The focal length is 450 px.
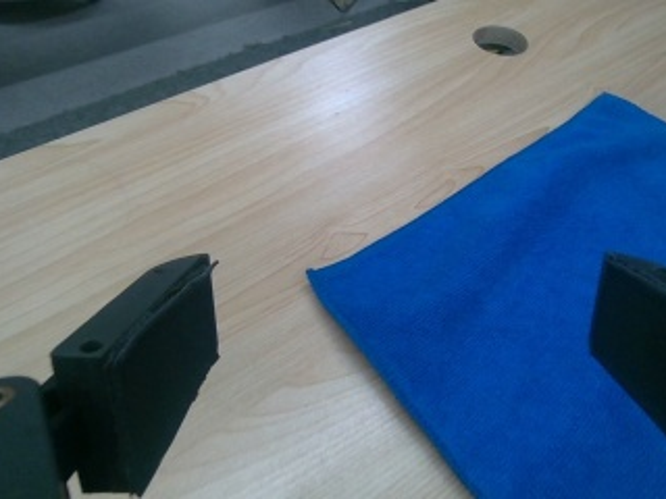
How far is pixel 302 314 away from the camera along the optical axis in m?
0.238

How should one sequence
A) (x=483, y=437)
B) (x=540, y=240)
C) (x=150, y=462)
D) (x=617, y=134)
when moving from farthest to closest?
(x=617, y=134) > (x=540, y=240) > (x=483, y=437) > (x=150, y=462)

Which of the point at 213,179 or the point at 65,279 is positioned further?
the point at 213,179

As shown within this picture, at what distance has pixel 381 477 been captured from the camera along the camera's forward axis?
0.631ft

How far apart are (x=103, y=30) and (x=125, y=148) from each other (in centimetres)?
144.5

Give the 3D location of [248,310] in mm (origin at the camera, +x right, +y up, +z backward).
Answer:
(-44, -32, -240)

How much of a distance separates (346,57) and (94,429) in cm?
36.5

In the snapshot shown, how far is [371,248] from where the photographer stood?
26.0 centimetres

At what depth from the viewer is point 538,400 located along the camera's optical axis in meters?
0.209

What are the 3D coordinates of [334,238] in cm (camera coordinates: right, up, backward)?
(0.1, 0.7, -26.7)

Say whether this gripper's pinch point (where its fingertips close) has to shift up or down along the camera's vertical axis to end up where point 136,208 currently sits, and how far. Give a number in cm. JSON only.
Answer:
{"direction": "up", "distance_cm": 3.2}

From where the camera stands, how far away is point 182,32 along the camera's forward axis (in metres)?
1.468

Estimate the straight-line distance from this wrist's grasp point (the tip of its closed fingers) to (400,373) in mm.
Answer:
113

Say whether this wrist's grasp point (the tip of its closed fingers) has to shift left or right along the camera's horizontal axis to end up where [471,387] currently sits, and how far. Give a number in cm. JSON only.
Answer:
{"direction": "right", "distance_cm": 5.1}

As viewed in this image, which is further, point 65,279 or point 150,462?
point 65,279

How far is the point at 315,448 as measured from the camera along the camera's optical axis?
20.0 cm

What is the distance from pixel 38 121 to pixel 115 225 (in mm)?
1188

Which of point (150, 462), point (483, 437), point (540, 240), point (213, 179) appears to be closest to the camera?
point (150, 462)

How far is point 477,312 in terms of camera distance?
9.20 inches

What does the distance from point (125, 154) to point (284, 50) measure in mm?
1237

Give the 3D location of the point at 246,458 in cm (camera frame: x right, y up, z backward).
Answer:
(-3.7, -9.1, -19.8)

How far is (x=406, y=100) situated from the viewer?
13.54 inches

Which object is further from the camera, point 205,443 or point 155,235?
point 155,235

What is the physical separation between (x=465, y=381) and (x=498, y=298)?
0.171 ft

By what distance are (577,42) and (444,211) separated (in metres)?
0.252

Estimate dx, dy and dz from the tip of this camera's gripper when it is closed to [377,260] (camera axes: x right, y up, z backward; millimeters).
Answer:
(10, 1, -141)

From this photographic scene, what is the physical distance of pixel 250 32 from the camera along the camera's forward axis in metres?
1.473
